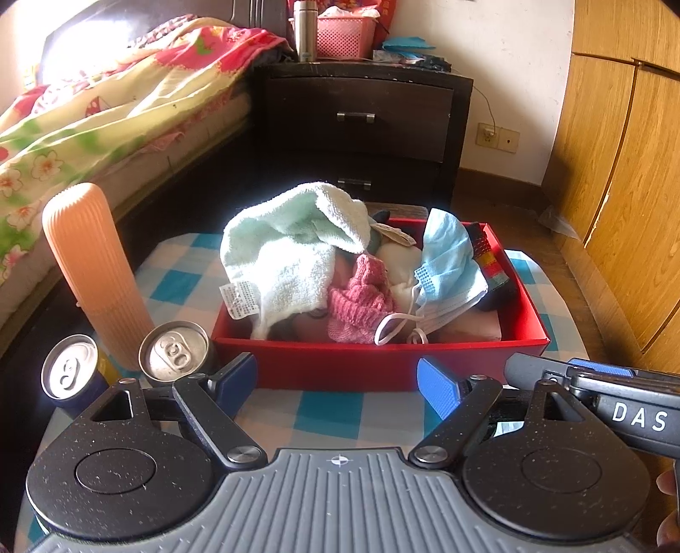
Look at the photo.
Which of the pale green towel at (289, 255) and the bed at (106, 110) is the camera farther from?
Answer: The bed
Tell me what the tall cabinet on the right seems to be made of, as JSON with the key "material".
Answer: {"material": "wood"}
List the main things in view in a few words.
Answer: bed, nightstand, cabinet, red box, cloths, face mask, cans, gripper
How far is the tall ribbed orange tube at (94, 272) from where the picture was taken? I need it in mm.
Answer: 188 millimetres
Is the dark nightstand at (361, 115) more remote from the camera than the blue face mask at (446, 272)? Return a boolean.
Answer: True
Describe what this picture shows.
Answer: A gripper reaches toward a red container filled with cloth items on a checked surface, with two cans and a ribbed peach-coloured object to the left, in a bedroom with a bed and a dark nightstand.
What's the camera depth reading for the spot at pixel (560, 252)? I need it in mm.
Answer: 917 millimetres
